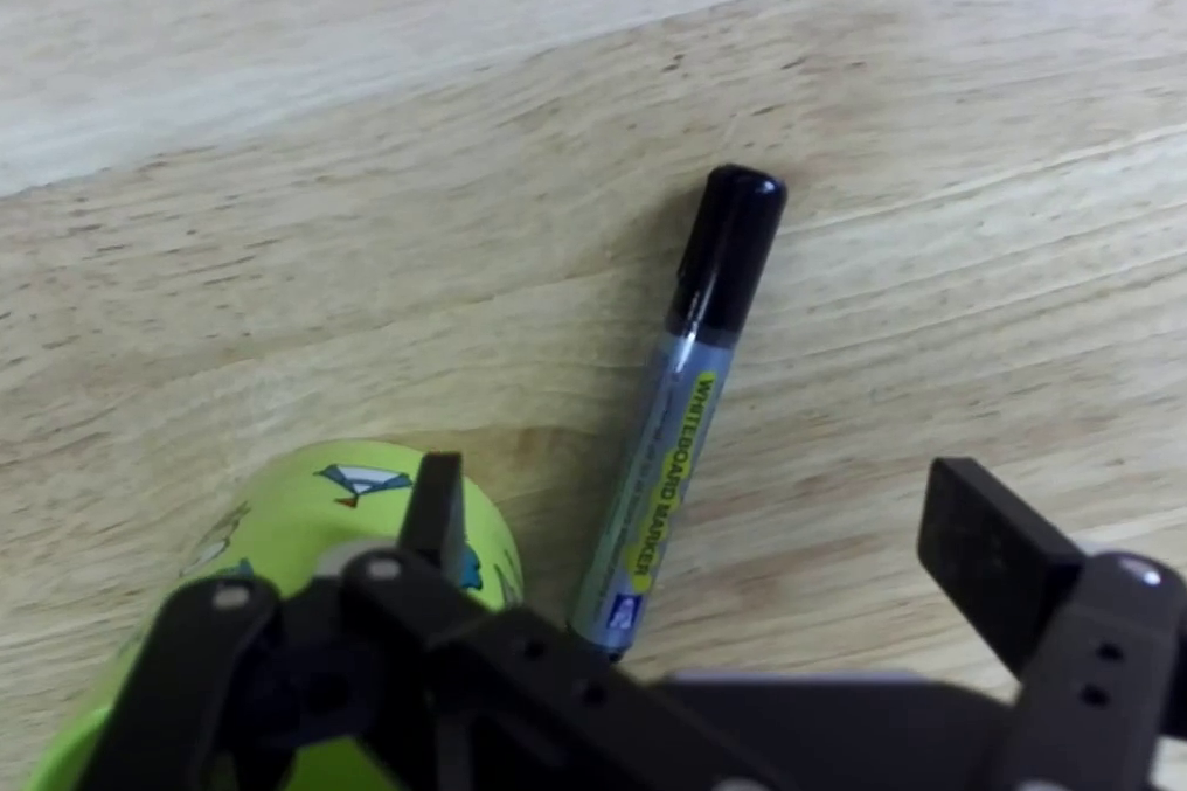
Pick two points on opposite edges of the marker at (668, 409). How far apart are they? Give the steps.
Physical span ~ 1.6 cm
Edge pixels: (643, 401), (709, 423)
Apparent span = sqrt((709 - 643)**2 + (423 - 401)**2) = 70 px
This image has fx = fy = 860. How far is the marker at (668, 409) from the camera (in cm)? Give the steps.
Distance = focal length * physical span / apparent span = 860 * 1.6 / 70 = 19.7 cm
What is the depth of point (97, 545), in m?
0.227
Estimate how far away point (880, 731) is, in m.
0.088
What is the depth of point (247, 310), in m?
0.208
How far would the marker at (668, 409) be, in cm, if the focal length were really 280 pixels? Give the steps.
Distance = focal length * physical span / apparent span = 280 * 1.6 / 70 = 6.4 cm
